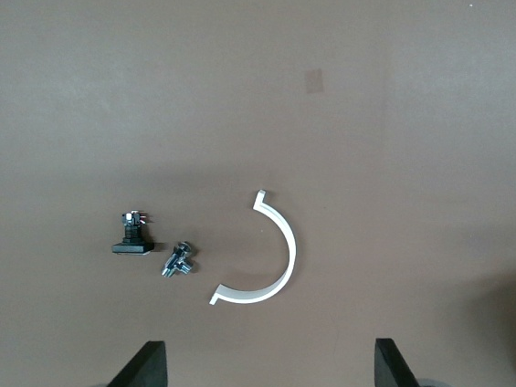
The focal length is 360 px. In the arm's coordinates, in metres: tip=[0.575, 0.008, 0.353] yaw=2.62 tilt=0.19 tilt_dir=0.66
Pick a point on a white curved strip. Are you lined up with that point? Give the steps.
White curved strip: pixel (291, 254)
Spot straight below the gripper: (305, 191)
Error right in the picture ≈ -0.021 m
Error up in the picture ≈ -0.093 m
Picture right, in the arm's axes = (cos(yaw), sin(yaw)) = (cos(2.62), sin(2.62)) = (-0.867, 0.498)
Picture up, in the arm's axes = (-sin(yaw), cos(yaw)) = (-0.498, -0.867)
Move = error right * picture right + error up * picture up = -0.021 * (-0.867, 0.498) + (-0.093) * (-0.498, -0.867) = (0.065, 0.070) m
New position = tip + move = (0.575, 0.008) + (0.065, 0.070) = (0.640, 0.078) m
Length of the move = sqrt(0.065^2 + 0.070^2) = 0.096 m
Lined up (within 0.02 m)? 0.096 >= 0.02, so no
